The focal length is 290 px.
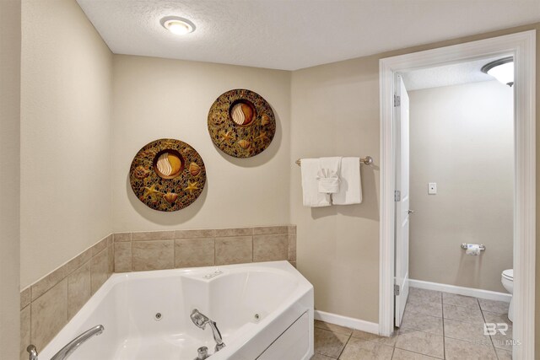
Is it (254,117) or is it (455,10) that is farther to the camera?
(254,117)

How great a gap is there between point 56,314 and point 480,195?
11.8ft

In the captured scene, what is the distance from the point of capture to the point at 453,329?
7.63 ft

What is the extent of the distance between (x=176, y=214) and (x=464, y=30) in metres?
2.42

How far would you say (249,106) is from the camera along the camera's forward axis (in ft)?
7.98

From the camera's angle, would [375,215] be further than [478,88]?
No

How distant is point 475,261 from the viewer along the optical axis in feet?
9.71

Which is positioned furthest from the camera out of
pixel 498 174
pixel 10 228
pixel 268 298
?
pixel 498 174

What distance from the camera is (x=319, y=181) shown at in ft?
7.54

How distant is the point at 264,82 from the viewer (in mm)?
2480

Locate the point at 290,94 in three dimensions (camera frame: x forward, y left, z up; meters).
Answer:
(2.55, -0.18, 0.76)

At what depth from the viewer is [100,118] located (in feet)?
6.47

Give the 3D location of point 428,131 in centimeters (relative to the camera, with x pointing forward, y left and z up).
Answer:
(316, -175, 53)

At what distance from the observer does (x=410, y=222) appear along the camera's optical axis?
3256mm

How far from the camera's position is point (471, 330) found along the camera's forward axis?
2305 millimetres

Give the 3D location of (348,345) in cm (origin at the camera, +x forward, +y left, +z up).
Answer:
(209, -57, -121)

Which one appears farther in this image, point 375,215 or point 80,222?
point 375,215

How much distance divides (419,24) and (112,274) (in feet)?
8.94

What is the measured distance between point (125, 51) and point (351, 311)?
8.86ft

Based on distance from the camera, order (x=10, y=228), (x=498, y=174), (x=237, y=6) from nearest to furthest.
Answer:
1. (x=10, y=228)
2. (x=237, y=6)
3. (x=498, y=174)

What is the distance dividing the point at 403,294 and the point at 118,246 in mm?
2406

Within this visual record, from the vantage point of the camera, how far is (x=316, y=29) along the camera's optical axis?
1863mm

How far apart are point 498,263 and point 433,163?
1.16 meters
